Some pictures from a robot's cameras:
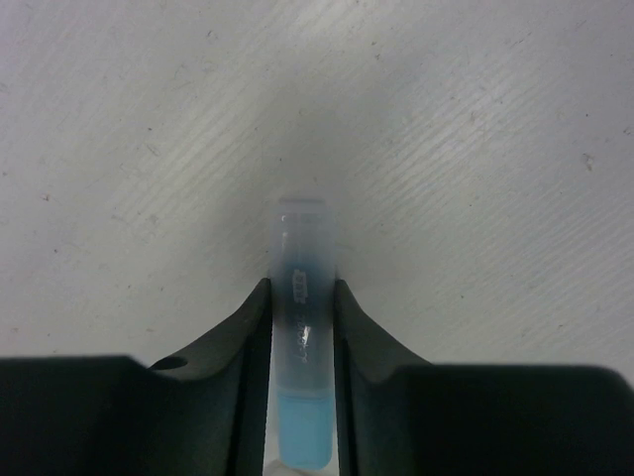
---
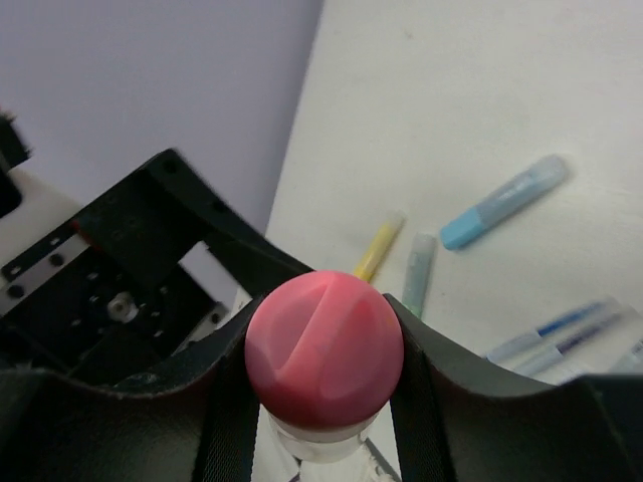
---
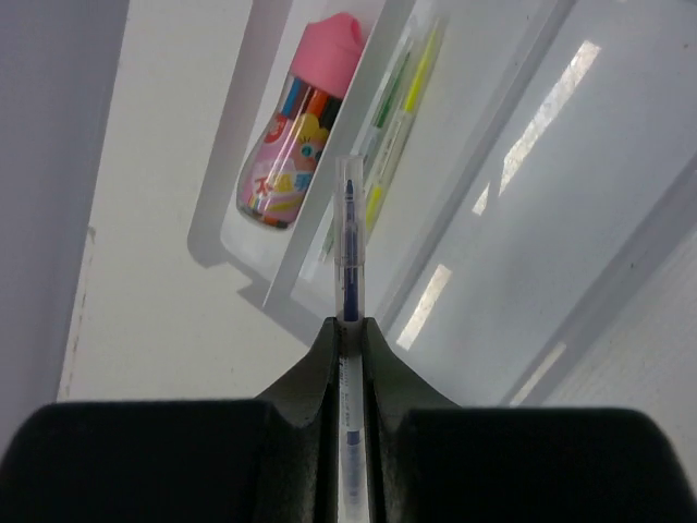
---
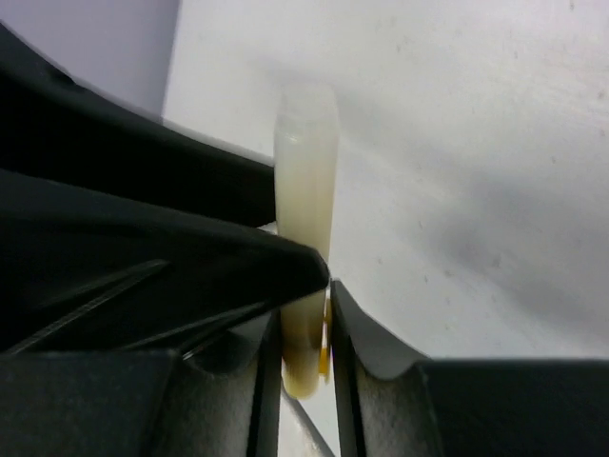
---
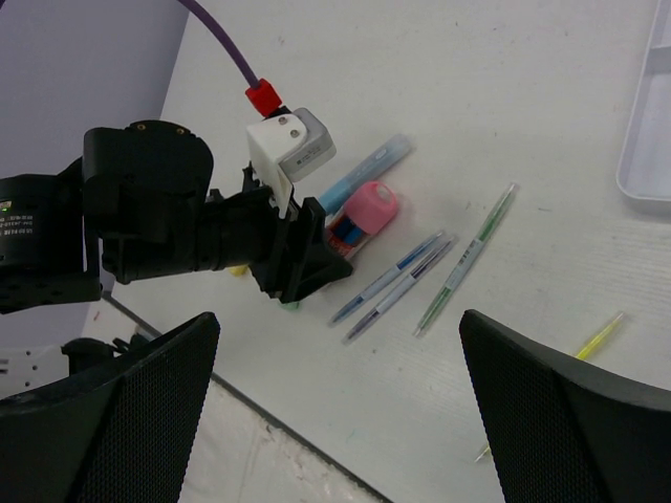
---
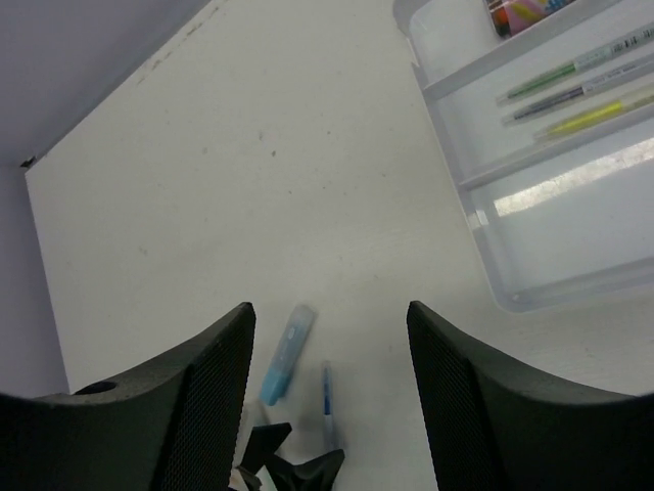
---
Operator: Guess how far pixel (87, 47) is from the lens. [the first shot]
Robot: Around 11.6 cm.
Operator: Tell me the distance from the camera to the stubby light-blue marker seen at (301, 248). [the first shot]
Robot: Around 13.6 cm.
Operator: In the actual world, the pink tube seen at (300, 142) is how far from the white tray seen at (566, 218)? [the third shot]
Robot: Around 16.0 cm.
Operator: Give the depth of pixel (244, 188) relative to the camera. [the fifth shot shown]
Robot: Around 35.6 cm.
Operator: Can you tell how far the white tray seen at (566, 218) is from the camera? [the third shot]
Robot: Around 23.7 cm.
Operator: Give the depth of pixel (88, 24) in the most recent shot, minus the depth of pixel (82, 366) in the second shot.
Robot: 31.2 cm.
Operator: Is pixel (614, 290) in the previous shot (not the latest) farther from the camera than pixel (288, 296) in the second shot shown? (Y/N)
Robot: Y.
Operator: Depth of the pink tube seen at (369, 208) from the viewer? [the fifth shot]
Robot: Around 36.8 cm.
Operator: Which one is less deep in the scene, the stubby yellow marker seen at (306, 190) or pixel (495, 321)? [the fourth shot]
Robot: The stubby yellow marker seen at (306, 190).
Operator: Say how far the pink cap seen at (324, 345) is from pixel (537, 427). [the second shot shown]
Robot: Around 6.0 cm.
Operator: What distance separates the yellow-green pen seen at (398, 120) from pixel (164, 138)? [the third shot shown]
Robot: Around 21.1 cm.
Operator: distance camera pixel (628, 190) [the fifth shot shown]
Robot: Around 28.6 cm.
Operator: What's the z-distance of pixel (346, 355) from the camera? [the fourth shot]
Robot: Around 7.5 cm.
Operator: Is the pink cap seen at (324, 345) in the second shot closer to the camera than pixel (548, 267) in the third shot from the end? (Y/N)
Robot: Y.
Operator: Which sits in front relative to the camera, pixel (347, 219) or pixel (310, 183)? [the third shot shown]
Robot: Pixel (347, 219).
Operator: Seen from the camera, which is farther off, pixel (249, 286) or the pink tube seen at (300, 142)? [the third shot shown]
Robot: Pixel (249, 286).
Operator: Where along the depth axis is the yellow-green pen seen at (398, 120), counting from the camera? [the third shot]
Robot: Around 26.4 cm.
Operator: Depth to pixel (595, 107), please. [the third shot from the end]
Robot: Around 16.0 cm.
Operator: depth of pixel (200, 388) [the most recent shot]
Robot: Around 8.6 cm.
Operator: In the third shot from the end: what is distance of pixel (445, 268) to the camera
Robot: Around 21.7 cm.
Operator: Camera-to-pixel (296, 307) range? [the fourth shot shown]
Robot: Around 10.8 cm.
